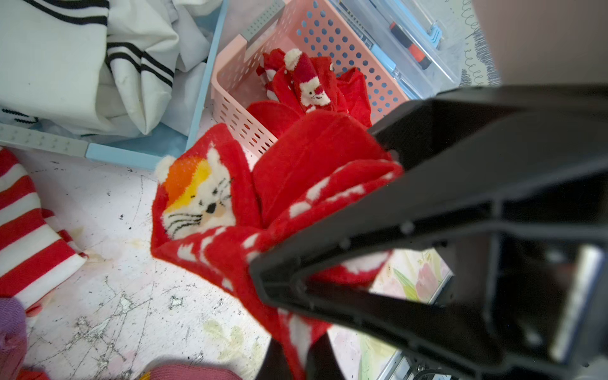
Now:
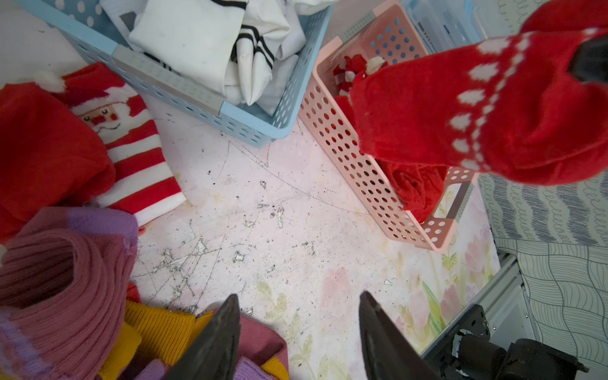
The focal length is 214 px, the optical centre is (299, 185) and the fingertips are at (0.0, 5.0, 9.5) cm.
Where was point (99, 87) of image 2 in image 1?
out of view
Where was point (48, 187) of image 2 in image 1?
out of view
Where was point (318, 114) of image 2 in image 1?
[239, 125]
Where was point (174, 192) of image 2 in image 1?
[66, 256]
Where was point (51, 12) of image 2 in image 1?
out of view
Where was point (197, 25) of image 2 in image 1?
[43, 54]
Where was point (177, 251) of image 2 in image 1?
[95, 316]
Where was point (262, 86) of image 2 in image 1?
[158, 110]
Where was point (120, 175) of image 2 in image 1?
out of view
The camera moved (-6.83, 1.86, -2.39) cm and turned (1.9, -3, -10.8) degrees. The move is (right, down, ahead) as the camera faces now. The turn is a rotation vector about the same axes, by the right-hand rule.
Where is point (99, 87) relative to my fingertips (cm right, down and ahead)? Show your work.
Same point in image 1: out of view, so can't triangulate
Estimated depth ≈ 20.6 cm
Right of the camera ≈ -19.4 cm
Down from the camera ≈ -8.8 cm
Offset = (right, down, depth) - fingertips = (-19.4, -8.8, 20.6) - (0.0, 5.0, 9.5) = (-19.4, -13.8, 11.1) cm
Is that point where the fingertips would close? no
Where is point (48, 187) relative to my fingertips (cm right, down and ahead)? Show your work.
Same point in image 1: out of view, so can't triangulate
Estimated depth ≈ 15.9 cm
Right of the camera ≈ -18.8 cm
Down from the camera ≈ 0.2 cm
Offset = (right, down, depth) - fingertips = (-18.8, 0.2, 15.9) - (0.0, 5.0, 9.5) = (-18.8, -4.8, 6.4) cm
Is that point where the fingertips would close? no
